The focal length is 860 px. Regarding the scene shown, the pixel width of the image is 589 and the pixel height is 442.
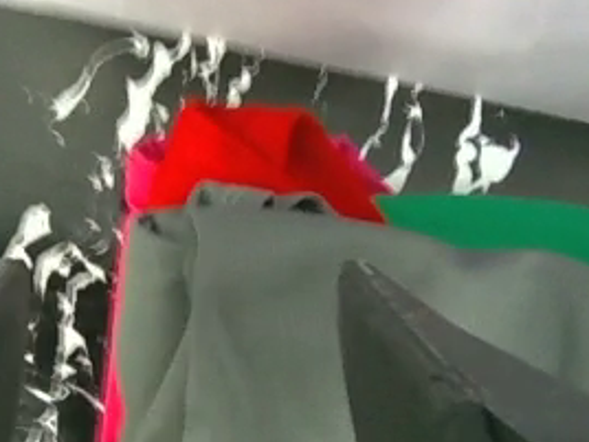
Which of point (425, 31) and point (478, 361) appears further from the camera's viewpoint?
point (425, 31)

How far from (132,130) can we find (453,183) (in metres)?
0.12

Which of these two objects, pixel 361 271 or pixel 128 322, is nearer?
pixel 361 271

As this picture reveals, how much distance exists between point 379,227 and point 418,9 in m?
0.08

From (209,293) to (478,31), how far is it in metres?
0.12

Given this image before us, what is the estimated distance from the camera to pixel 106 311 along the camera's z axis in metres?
0.29

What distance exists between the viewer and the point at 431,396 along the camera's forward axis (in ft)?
0.32

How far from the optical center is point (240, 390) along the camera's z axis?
0.21 m

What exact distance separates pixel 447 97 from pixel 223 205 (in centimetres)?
13.5

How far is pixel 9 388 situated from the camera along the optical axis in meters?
0.13

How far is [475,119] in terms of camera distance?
0.33 m

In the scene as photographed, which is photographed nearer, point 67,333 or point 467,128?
point 67,333

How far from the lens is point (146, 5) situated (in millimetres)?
283

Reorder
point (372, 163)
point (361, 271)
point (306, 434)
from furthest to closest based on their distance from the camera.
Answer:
point (372, 163) → point (306, 434) → point (361, 271)

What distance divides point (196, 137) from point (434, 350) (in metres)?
0.16

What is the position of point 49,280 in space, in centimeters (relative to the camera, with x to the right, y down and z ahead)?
(-8.2, 2.0, 28.2)

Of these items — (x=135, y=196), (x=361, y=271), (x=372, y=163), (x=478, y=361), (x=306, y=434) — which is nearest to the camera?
(x=478, y=361)

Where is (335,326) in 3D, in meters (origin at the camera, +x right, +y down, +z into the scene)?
(0.009, 0.025, 0.210)

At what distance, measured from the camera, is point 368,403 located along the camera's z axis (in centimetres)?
13.3

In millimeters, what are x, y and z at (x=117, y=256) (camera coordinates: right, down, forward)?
(-60, 12, 289)

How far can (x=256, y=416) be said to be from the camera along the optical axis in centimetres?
21.1

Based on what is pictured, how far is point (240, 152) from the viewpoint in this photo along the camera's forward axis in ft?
0.82
